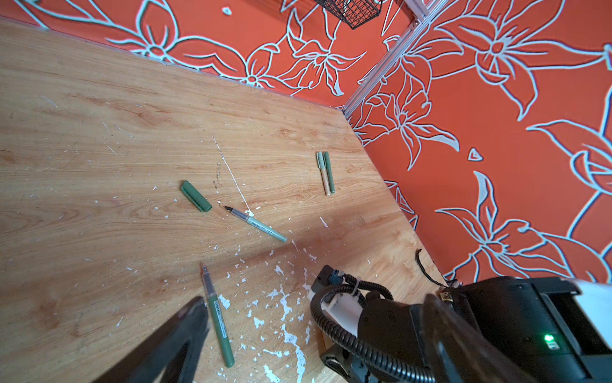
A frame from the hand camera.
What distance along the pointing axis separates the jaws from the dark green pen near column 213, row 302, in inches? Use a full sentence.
Measured along the approach axis, the fingertips are short of the dark green pen near column 213, row 302 by 4.8 inches.
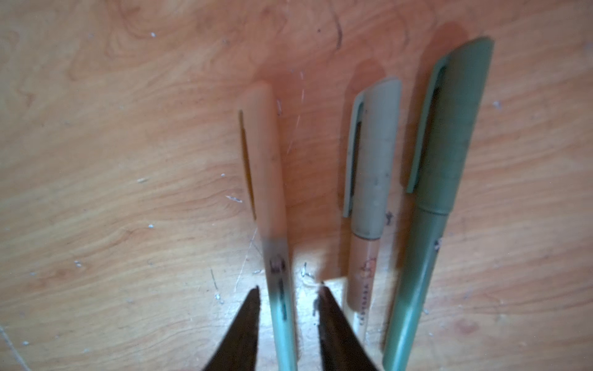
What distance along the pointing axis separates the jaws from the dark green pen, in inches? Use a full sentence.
Measured along the approach axis, the fingertips are short of the dark green pen by 0.7 inches.
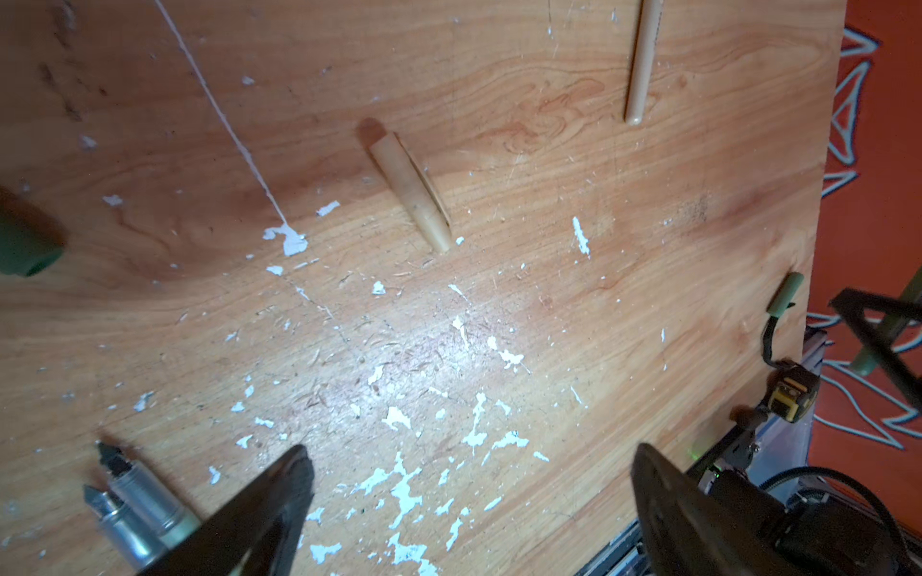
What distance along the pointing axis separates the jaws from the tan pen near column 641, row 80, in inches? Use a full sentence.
Measured along the approach axis, the fingertips are short of the tan pen near column 641, row 80 by 7.1 inches.
